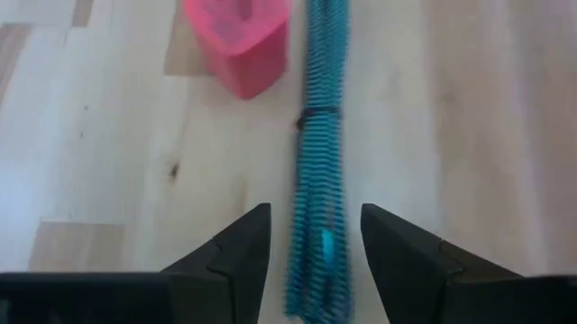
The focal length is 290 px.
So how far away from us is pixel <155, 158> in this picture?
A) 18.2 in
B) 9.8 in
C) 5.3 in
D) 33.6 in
C) 5.3 in
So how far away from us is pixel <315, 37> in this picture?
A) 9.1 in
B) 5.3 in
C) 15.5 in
B) 5.3 in
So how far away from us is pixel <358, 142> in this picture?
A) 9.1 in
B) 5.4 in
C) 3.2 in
B) 5.4 in
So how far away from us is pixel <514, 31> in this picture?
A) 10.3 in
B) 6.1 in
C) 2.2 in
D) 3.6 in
B) 6.1 in
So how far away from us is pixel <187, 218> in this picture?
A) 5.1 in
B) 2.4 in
A) 5.1 in
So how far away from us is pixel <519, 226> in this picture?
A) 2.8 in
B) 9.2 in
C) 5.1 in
C) 5.1 in
